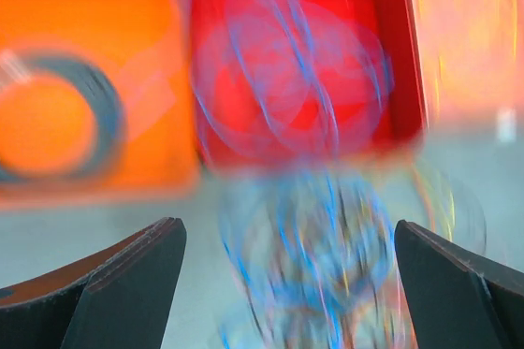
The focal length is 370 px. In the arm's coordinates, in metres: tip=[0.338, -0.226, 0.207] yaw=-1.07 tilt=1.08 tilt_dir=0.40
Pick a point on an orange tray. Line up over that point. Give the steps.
Orange tray: pixel (108, 14)
Spot straight below the gripper: (253, 245)
Gap right in the picture ≈ -0.136 m
Gap up in the picture ≈ 0.204 m
Picture right, in the arm's axes = (cos(yaw), sin(yaw)) = (cos(-1.07), sin(-1.07)) = (0.480, -0.877)
Picture up, in the arm's axes = (-sin(yaw), cos(yaw)) = (0.877, 0.480)
Move = gap right × picture right + gap up × picture up = -0.136 × (0.480, -0.877) + 0.204 × (0.877, 0.480) = (0.114, 0.217) m
Target = tip + move = (0.338, -0.226) + (0.114, 0.217) = (0.452, -0.009) m
Length of the move = √(0.114² + 0.217²) = 0.245 m
Lined up already (within 0.02 m)? 0.245 ≥ 0.02, so no
